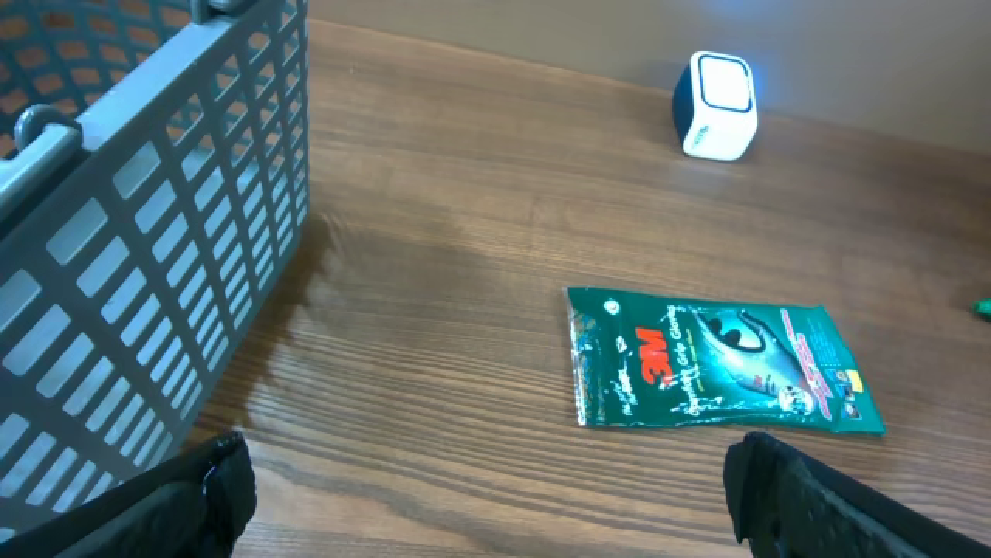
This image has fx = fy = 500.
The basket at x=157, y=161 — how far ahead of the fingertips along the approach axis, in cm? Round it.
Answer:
Roughly 17 cm.
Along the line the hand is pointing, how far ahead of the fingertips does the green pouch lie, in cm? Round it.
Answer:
Roughly 31 cm.
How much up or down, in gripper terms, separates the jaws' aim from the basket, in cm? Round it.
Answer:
2 cm up.
